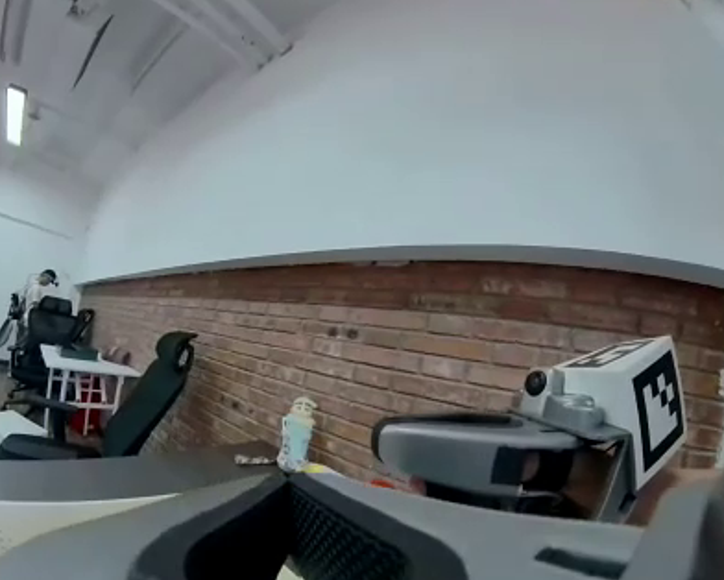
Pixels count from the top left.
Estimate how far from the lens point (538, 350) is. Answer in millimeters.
Roughly 675 mm from the viewpoint.
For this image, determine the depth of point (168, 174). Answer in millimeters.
The depth is 1696 mm.
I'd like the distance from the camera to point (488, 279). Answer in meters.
Roughly 0.778 m from the viewpoint.
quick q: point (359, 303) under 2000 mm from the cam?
yes
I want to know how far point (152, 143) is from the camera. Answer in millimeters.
The camera is 2272 mm from point (152, 143).
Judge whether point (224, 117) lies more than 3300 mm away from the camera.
no
